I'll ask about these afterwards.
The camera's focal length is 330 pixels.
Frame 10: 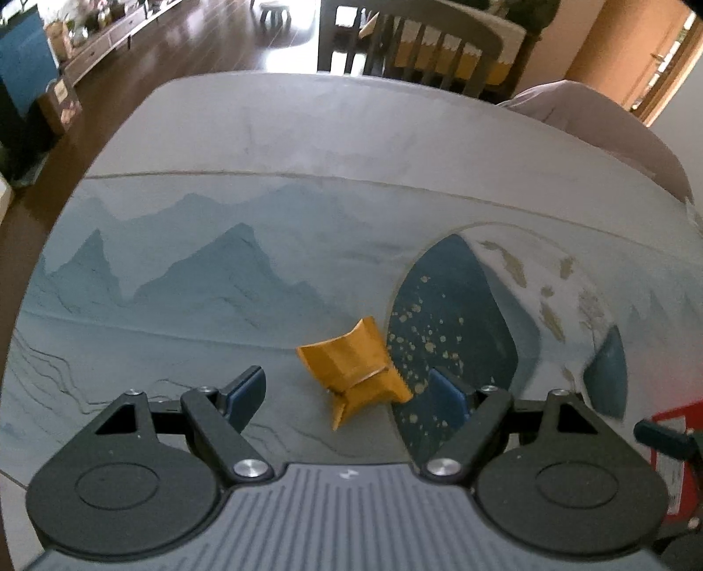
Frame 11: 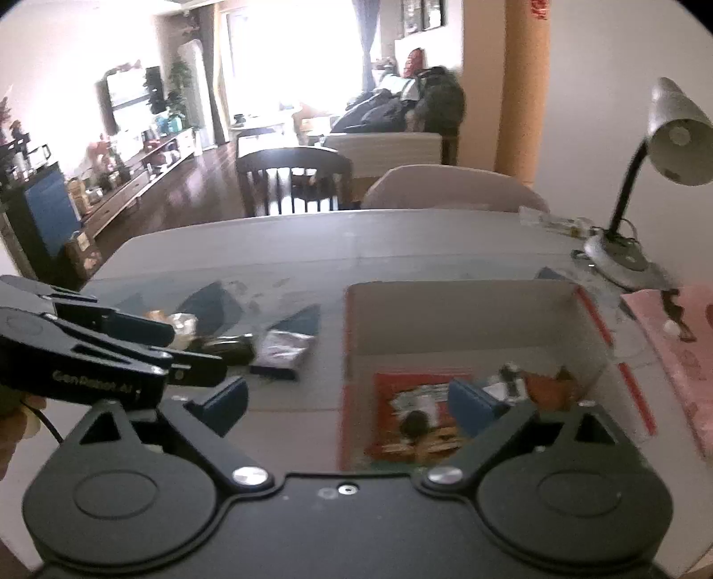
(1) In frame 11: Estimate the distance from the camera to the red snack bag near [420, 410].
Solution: About 29.4 cm.
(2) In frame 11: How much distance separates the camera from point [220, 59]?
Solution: About 350.5 cm.
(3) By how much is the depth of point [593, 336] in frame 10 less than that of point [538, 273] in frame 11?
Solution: 28.3 cm.
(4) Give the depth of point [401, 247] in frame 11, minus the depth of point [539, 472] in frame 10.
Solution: 53.6 cm.
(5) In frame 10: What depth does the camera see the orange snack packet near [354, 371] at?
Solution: About 17.6 cm.
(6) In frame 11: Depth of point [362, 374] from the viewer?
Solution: About 38.3 cm.
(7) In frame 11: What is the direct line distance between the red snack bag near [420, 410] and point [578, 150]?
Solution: About 99.9 cm.
